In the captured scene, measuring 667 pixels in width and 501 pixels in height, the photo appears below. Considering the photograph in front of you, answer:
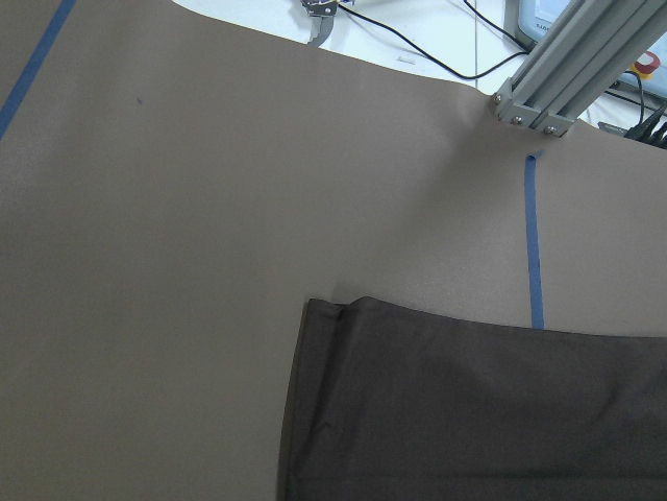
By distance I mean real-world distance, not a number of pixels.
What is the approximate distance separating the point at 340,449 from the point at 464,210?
0.21 m

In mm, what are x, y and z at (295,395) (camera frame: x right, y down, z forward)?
(-24, 87, 298)

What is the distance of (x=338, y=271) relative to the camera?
0.34 metres

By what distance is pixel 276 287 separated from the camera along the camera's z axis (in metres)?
0.33

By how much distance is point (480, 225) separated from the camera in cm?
38.5

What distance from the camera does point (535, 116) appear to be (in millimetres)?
419

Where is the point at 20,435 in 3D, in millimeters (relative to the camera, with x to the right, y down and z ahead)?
(-167, 97, 256)

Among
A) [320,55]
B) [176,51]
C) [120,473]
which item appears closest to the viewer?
[120,473]

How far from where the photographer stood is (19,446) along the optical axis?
254 millimetres

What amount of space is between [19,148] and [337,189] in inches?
8.57

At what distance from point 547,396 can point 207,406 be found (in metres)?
0.23

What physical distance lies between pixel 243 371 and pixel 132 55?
0.26 meters

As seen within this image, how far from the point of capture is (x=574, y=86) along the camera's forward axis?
15.24 inches

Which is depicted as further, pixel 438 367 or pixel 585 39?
pixel 585 39

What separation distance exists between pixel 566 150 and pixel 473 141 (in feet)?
0.31

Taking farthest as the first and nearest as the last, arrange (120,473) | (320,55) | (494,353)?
(320,55) > (494,353) > (120,473)

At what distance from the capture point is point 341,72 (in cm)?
41.7

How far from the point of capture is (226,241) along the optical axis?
12.96 inches

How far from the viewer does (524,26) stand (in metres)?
0.63

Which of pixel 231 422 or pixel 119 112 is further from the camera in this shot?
pixel 119 112

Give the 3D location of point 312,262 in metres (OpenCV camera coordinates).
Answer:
(-0.015, 0.006, 0.338)

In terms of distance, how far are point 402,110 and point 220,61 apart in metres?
0.16
